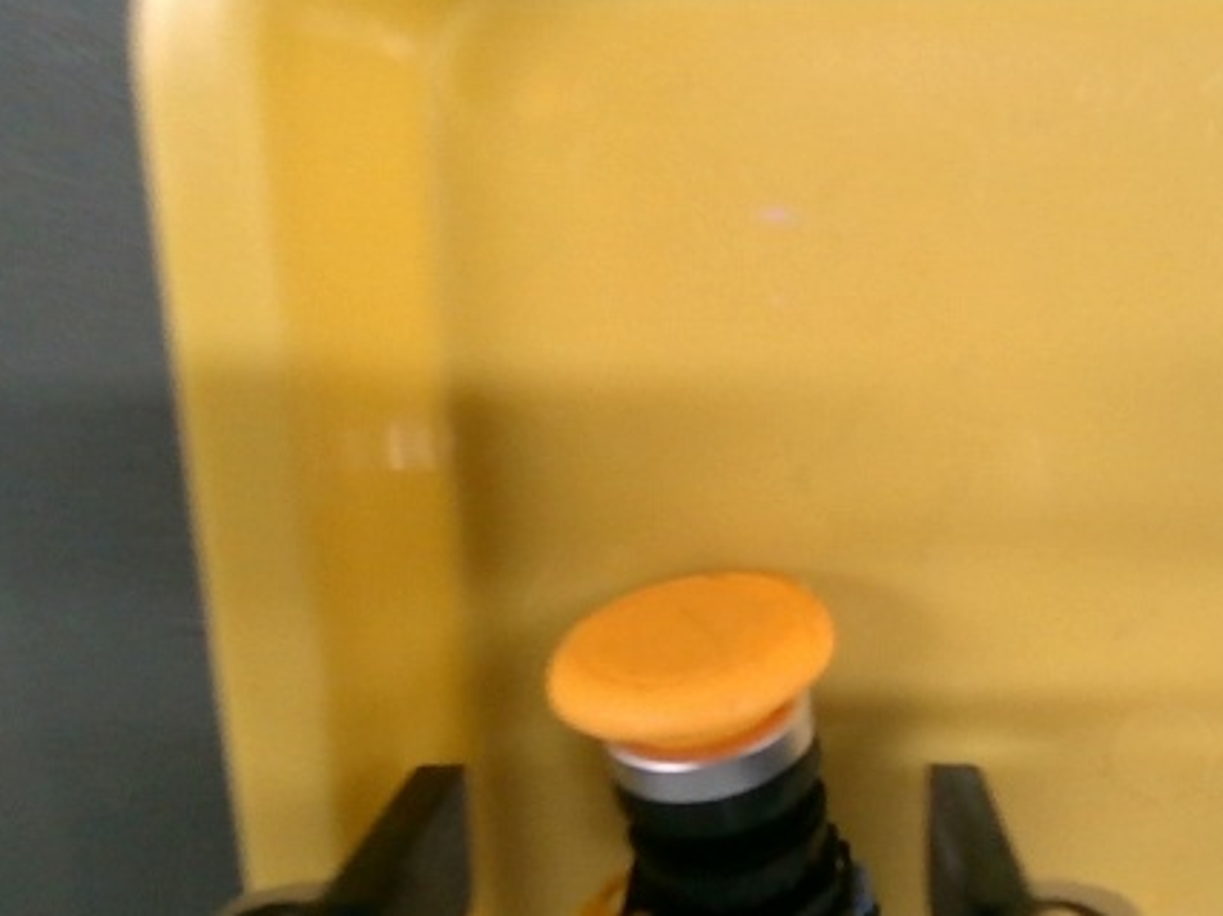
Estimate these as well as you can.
Query: If air were blown at the yellow tray at <1055, 202> from the photo's middle outward, which way would the yellow tray at <1055, 202> be pushed, left or right? Format: JSON
Result: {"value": "right"}
Query: On a centred gripper, which side is a bumper pad against the yellow tray at <1055, 202> least needed, left or right? Format: JSON
Result: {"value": "left"}
